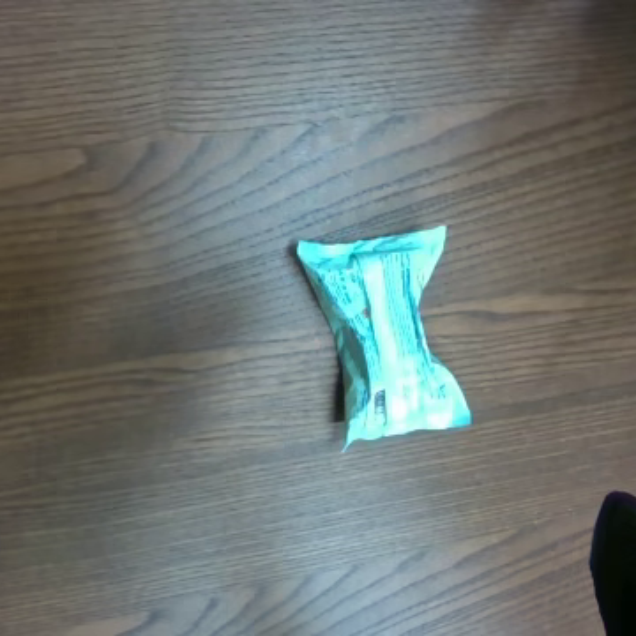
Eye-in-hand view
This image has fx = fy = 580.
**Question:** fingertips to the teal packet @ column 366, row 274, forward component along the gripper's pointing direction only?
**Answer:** Approximately 9.6in.

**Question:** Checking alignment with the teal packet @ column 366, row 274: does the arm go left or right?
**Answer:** Right.

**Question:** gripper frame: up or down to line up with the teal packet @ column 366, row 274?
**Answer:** Down.

